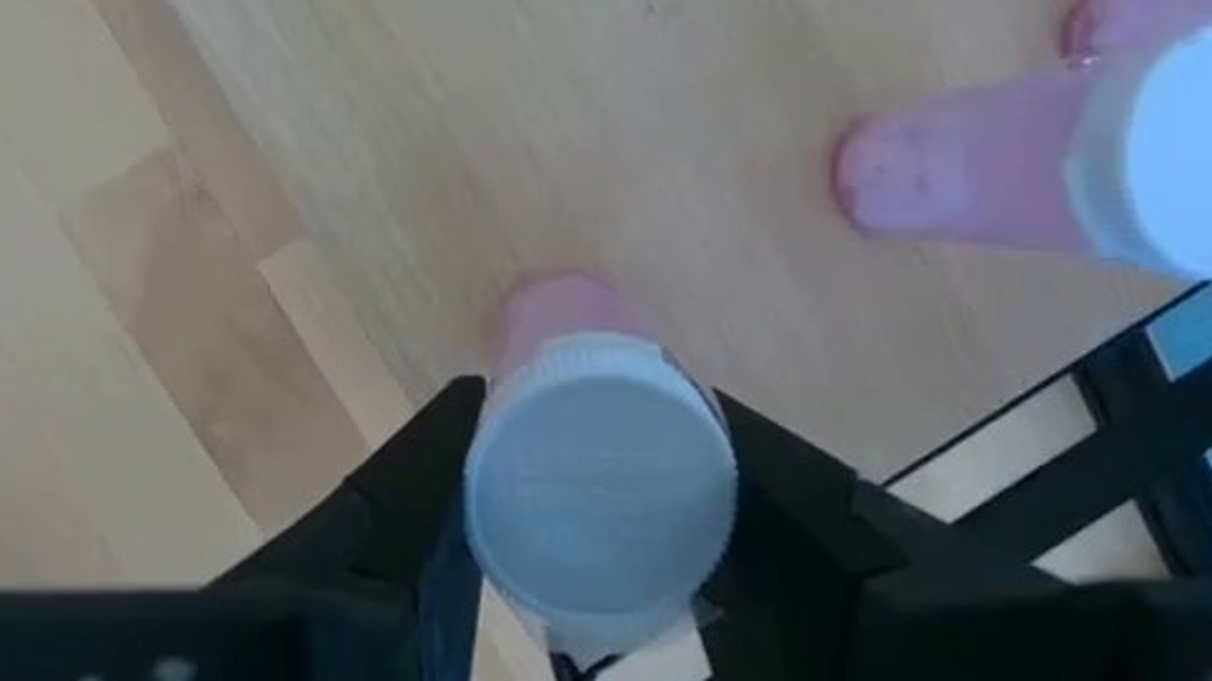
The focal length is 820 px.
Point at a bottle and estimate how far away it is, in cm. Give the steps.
Position in the image: (602, 499)
Edge pixels: (478, 557), (690, 381)
Size in pixels = √((690 - 478)² + (557 - 381)²) = 276 px
Physical size ≈ 2.6 cm
Depth = focal length · physical size / size in pixels = 820 · 2.6 / 276 = 7.7 cm
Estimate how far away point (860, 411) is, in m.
0.144
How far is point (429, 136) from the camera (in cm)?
13.2
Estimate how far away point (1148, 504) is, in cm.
31.6
